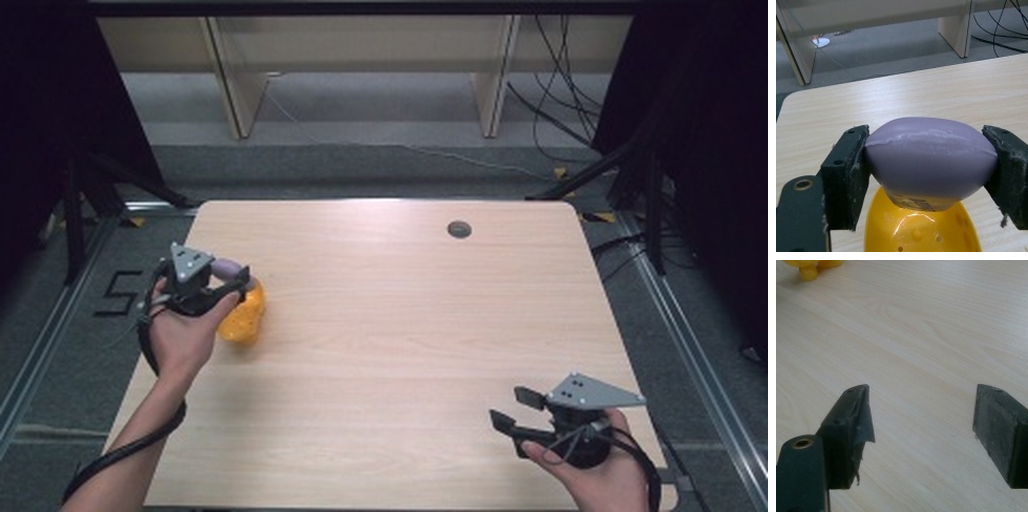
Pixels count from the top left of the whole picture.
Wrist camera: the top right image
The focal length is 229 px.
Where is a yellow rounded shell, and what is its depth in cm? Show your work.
Location: (916, 229)
Edges: (866, 219), (970, 219)
Apparent size = 970 − 866 = 104 px
Actual size ≈ 8.1 cm
Distance from the camera = focal length × actual size / apparent size = 229 × 8.1 / 104 = 17.8 cm
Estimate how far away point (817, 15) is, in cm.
132.9
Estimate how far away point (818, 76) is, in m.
1.635
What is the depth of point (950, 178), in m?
0.079
